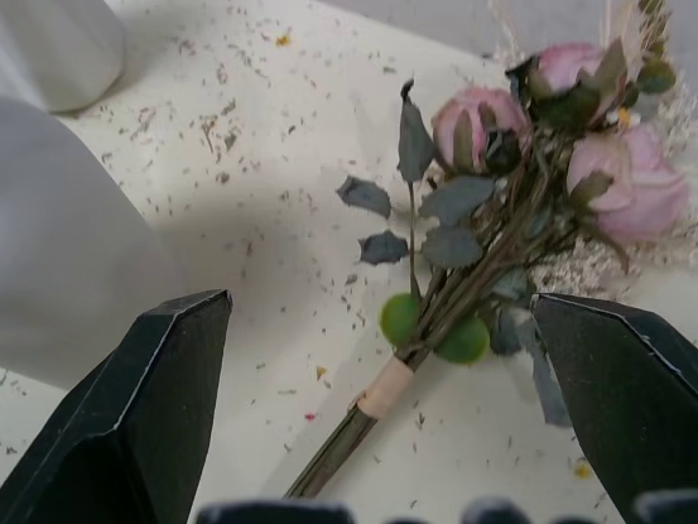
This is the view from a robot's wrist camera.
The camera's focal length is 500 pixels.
Q: How far does the stem wrap at 385,388 lie from the point of view of this shot? Report lengths in mm.
A: around 208 mm
Q: The surface at 270,479 — depth? Report lengths in mm.
A: around 209 mm
Q: depth check: the surface at 15,249 beyond the surface at 294,417?
A: no
Q: what's the real distance the surface at 157,361 to the stem wrap at 385,388
Report lengths in mm.
A: around 151 mm
Q: Depth estimate for the surface at 321,485, please. Report lengths in mm.
A: around 195 mm
Q: Which is closer: the surface at 357,475, the surface at 648,376?
A: the surface at 648,376
